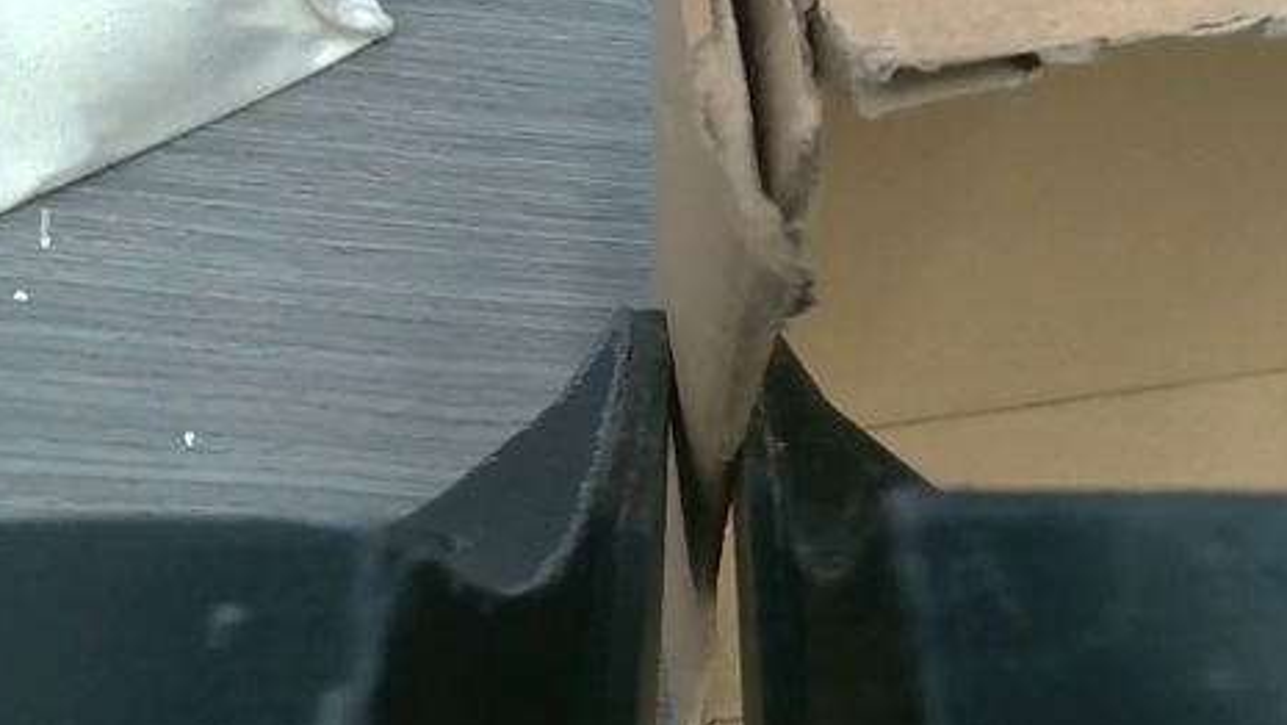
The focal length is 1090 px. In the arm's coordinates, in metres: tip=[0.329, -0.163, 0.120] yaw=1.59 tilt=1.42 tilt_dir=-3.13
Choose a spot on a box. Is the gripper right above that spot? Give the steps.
Box: pixel (1105, 4)
Going straight down, the gripper lands at: (700, 349)
Offset right in the image: about 0.029 m
Offset up in the image: about 0.002 m
Image right, in the arm's axes = (cos(yaw), sin(yaw)) = (cos(1.59), sin(1.59)) = (-0.019, 1.000)
Image up, in the arm's axes = (-sin(yaw), cos(yaw)) = (-1.000, -0.019)
Move = offset right * image right + offset up * image up = 0.029 * (-0.019, 1.000) + 0.002 * (-1.000, -0.019) = (-0.003, 0.029) m
New position = tip + move = (0.329, -0.163) + (-0.003, 0.029) = (0.326, -0.134) m
Distance to move = sqrt((-0.003)^2 + 0.029^2) = 0.029 m
Lined up (within 0.02 m)? 0.029 >= 0.02, so no
